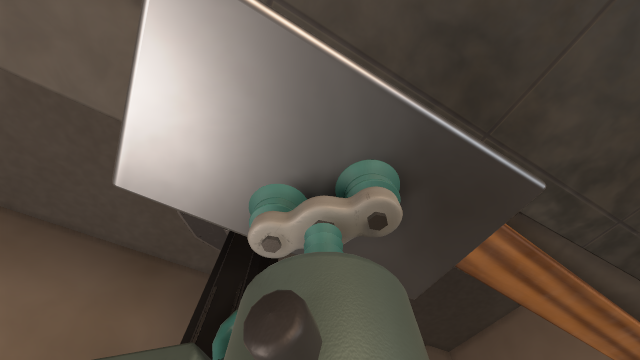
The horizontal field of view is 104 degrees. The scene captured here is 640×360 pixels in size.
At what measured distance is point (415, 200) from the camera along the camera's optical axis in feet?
0.439

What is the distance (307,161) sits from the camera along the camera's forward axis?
121mm

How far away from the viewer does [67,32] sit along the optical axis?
0.269m

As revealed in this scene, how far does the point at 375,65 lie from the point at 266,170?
0.220 meters

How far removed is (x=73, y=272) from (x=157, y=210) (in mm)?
481

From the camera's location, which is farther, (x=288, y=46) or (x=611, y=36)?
(x=611, y=36)

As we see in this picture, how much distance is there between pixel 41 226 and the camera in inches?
53.41

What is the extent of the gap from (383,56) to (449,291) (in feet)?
6.201

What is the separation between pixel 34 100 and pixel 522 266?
1.728m

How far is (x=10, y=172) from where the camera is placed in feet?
4.045

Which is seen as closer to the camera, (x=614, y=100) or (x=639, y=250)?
(x=614, y=100)

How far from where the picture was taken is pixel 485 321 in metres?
1.914

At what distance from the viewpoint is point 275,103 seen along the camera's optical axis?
0.353ft

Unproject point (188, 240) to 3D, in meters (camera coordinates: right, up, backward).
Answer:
(-0.764, -0.352, -1.469)

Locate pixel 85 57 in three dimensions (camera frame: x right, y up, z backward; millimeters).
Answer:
(-261, 136, -282)

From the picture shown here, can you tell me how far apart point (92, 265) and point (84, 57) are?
1.528m

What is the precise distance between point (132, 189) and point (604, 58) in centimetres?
46.1

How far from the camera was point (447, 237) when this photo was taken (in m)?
0.147

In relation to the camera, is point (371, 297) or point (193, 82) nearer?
point (371, 297)

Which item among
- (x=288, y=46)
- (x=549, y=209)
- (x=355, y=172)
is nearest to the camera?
(x=288, y=46)

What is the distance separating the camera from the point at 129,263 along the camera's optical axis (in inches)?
56.37

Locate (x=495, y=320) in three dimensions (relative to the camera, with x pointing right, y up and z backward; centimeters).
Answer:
(132.5, -106.0, -190.9)

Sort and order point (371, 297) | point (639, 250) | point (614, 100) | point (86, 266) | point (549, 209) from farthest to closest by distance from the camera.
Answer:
point (86, 266) → point (639, 250) → point (549, 209) → point (614, 100) → point (371, 297)
